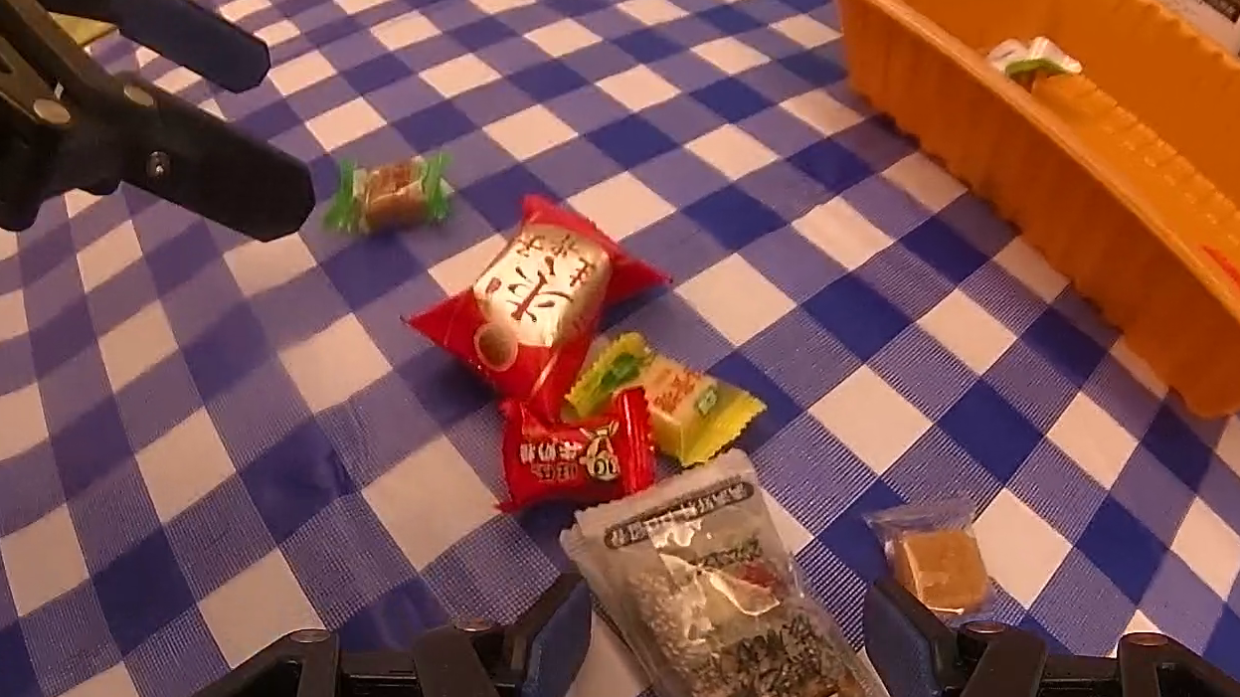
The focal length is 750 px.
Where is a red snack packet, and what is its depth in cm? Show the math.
Position in the image: (593, 460)
Endpoints: (502, 458), (651, 441)
Size in the image = sqrt((651 - 502)^2 + (458 - 441)^2) = 150 px
True size ≈ 3.7 cm
Distance from the camera = focal length * true size / size in the image = 750 * 3.7 / 150 = 18.5 cm
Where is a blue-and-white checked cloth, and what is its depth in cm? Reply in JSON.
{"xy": [207, 446], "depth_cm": 17.2}
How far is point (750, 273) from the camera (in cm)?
23.8
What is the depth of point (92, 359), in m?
0.178
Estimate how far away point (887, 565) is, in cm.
18.8
